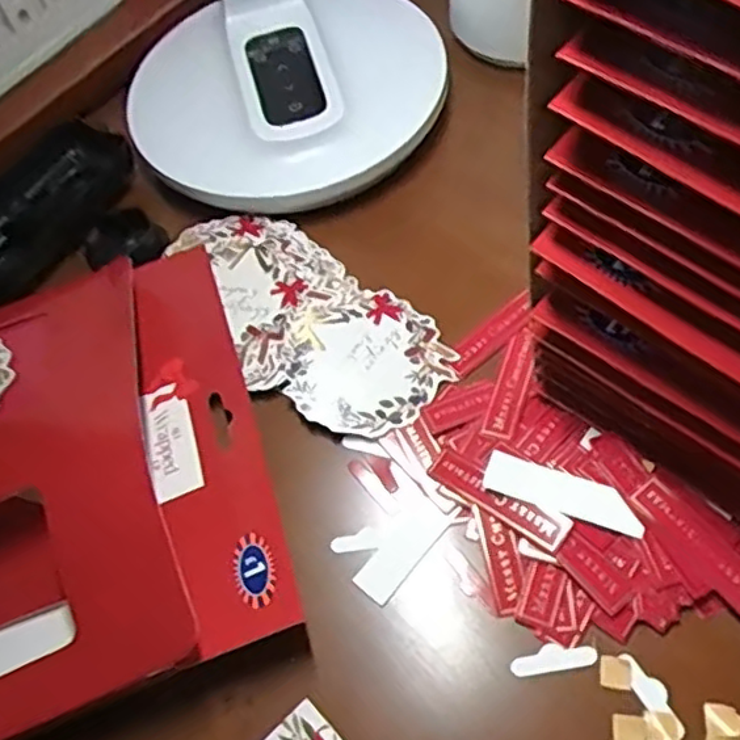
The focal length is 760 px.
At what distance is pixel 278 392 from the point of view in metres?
0.328

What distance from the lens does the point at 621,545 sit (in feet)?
0.899

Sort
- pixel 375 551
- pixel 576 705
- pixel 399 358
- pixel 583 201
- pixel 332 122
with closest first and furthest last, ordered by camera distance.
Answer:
pixel 583 201 < pixel 576 705 < pixel 375 551 < pixel 399 358 < pixel 332 122

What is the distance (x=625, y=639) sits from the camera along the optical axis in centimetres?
26.4

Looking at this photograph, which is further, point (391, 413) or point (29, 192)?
point (29, 192)

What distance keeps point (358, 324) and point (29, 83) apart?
9.74 inches

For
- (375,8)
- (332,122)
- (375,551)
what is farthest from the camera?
(375,8)

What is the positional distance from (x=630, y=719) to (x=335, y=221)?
25.2 cm

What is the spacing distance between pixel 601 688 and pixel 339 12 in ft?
1.190

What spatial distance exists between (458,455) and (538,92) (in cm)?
14.8

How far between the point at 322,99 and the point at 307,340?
4.94 inches

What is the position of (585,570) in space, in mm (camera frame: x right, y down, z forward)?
(78, 72, 274)

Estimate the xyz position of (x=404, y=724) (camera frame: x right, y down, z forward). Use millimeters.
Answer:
(12, 122, 262)

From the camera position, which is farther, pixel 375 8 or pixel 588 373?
pixel 375 8

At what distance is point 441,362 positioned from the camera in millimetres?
328

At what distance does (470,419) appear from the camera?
31.1cm

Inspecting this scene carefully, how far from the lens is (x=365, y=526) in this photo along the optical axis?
0.981ft

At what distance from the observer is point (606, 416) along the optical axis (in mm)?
301

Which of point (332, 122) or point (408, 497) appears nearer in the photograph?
point (408, 497)

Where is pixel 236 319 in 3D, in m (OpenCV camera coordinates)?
(-0.060, -0.023, 0.342)

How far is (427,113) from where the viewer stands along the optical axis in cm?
37.7

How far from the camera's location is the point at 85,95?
0.431 m

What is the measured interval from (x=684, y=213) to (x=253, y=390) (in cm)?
18.6
